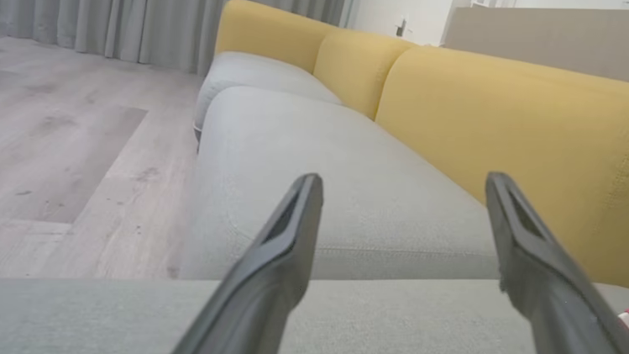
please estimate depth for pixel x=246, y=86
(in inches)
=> 60.4 inches
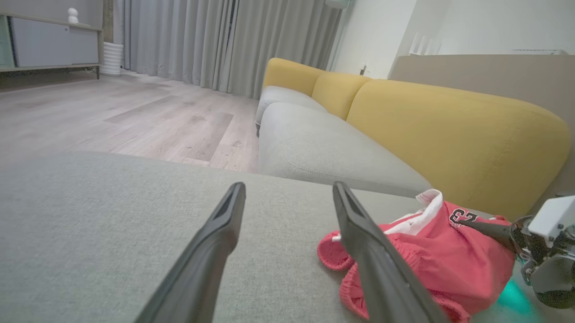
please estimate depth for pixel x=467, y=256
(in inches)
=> 9.6 inches
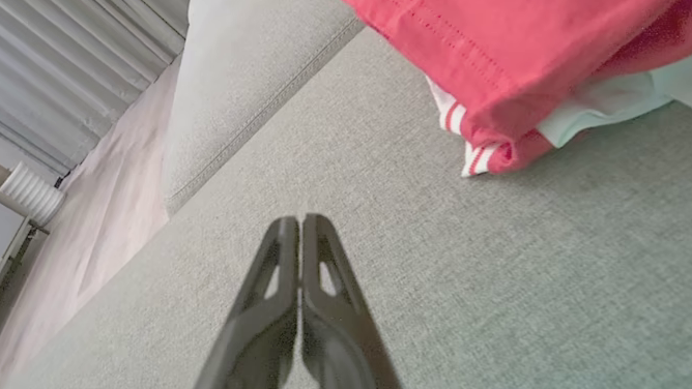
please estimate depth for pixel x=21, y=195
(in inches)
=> 116.8 inches
